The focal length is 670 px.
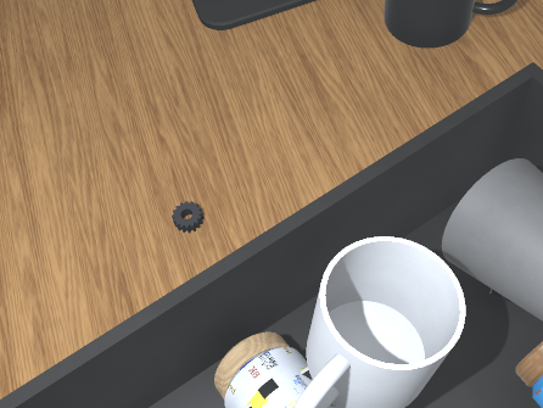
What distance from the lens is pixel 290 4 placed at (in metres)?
0.650

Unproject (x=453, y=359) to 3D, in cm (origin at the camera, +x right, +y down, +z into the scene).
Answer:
(12.8, 10.9, 46.7)

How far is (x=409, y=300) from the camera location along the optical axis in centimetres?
41.2

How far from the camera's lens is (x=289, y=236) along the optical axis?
0.404m

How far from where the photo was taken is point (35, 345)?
51.1cm

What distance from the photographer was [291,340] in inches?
19.19

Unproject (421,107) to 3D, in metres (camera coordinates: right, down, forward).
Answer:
(0.130, -0.083, 0.582)

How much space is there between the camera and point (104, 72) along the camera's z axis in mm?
643

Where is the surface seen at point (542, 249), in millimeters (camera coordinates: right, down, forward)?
(155, 26, 383)

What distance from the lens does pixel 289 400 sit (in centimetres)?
39.7

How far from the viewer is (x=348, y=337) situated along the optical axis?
42.0cm

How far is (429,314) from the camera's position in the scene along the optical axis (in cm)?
39.9
